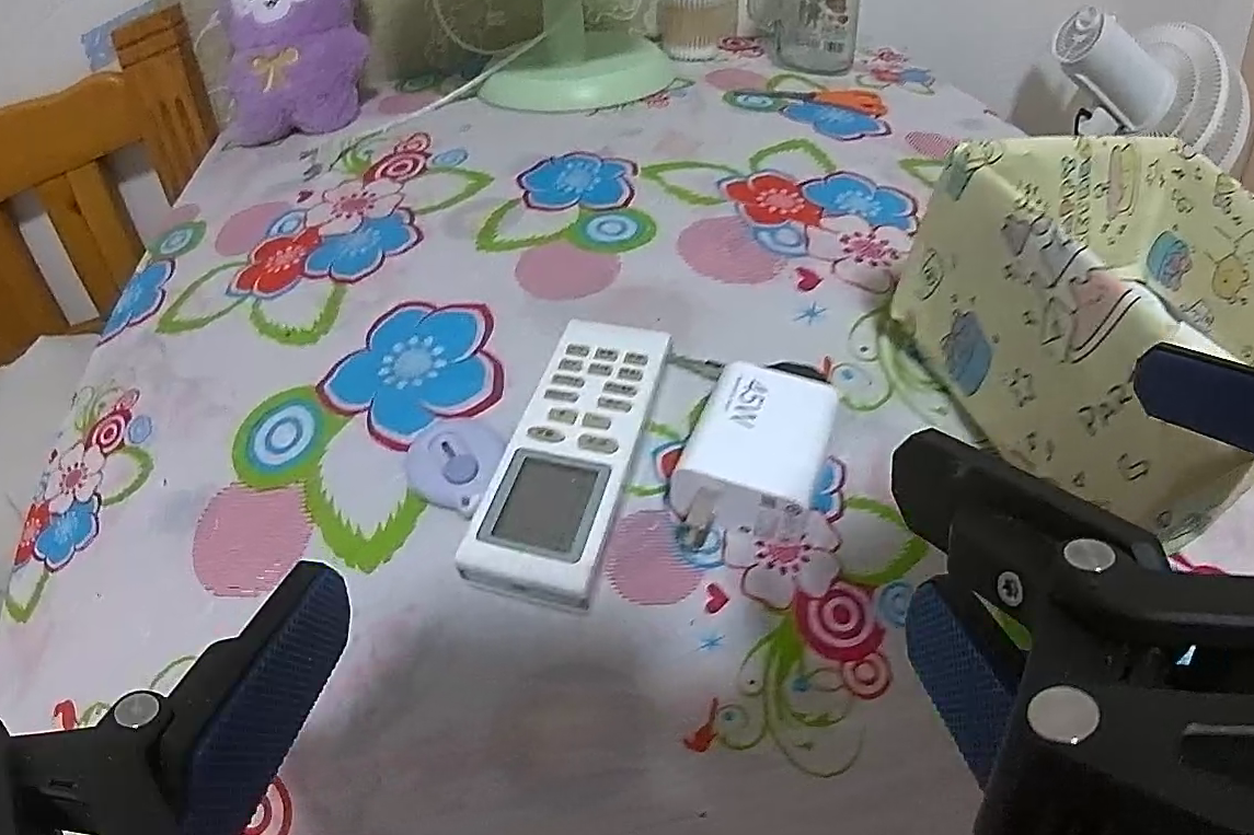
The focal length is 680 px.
the white remote control grasp width (centimetres) ... 4.3
camera proximity the purple plush toy vs the white remote control ... white remote control
camera range to the small lilac oval gadget (centimetres) ... 24.0
